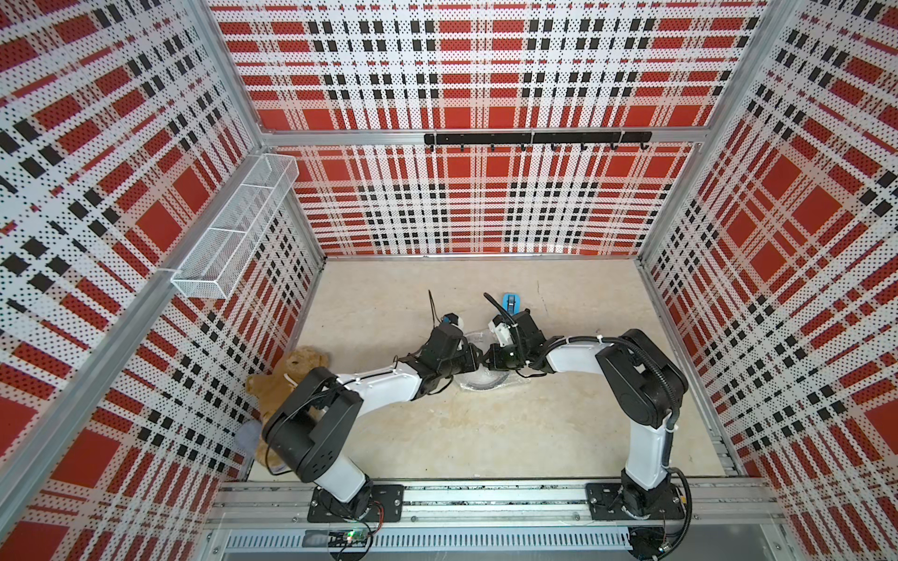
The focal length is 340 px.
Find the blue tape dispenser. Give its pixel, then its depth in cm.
(511, 303), 104.9 cm
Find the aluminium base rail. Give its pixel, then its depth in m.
(438, 515), 0.740 m
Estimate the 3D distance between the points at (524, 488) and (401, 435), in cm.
31.7
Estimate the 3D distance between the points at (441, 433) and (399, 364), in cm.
30.4
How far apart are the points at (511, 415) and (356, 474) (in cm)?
40.5
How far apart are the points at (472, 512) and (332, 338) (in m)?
0.612
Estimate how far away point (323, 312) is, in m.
1.080
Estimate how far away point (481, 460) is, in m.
0.818
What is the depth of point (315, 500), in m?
0.750
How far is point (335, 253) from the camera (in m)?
1.282
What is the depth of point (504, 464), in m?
0.805
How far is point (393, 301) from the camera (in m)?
1.115
